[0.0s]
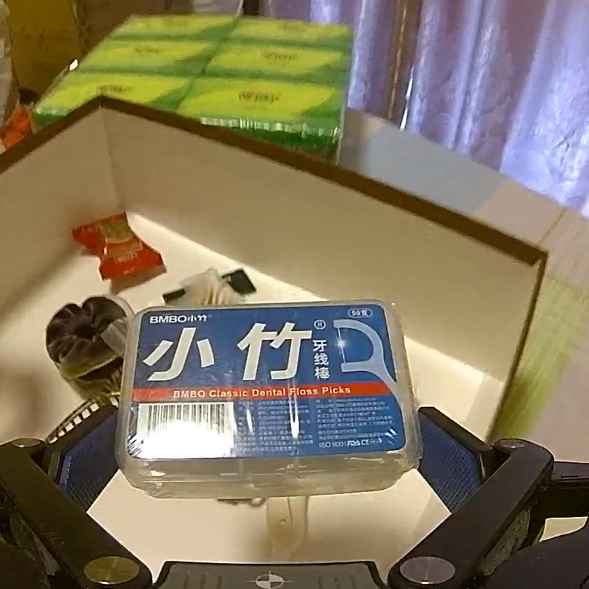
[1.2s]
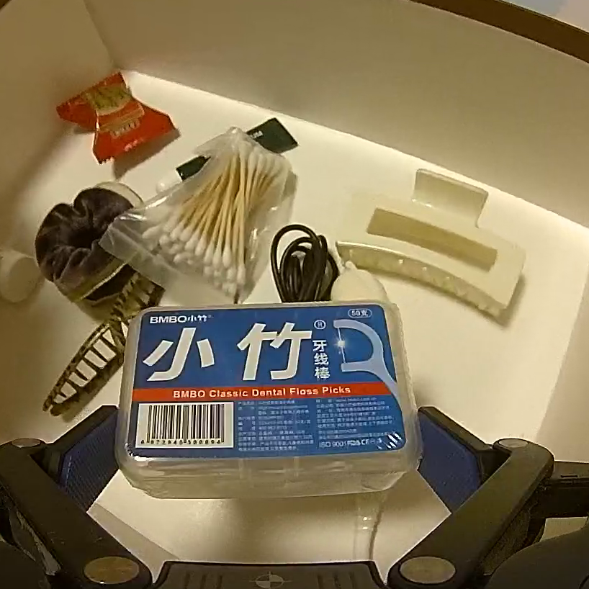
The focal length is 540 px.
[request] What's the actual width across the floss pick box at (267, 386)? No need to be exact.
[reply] Close to 5 centimetres.
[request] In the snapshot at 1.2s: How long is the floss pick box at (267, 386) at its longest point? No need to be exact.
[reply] Best guess, 7 centimetres.
